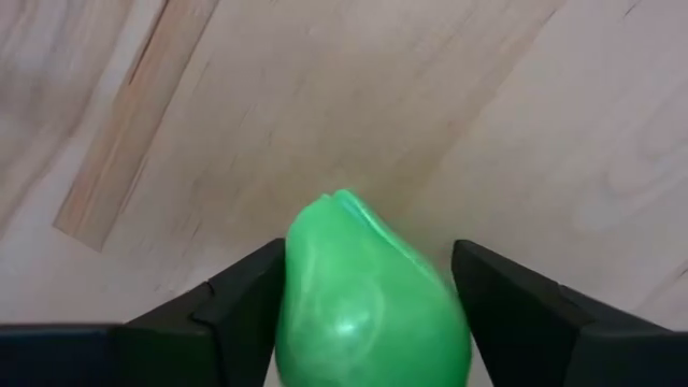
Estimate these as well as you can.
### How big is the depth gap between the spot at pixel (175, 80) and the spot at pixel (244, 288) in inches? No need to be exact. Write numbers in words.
one inch

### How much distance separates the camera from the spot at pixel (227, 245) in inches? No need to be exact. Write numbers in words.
four inches

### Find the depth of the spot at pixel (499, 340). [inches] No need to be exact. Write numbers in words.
three inches

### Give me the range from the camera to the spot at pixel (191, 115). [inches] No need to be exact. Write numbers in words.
four inches

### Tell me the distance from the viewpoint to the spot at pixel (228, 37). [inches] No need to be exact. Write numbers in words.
four inches

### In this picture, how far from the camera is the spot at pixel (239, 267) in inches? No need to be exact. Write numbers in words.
three inches

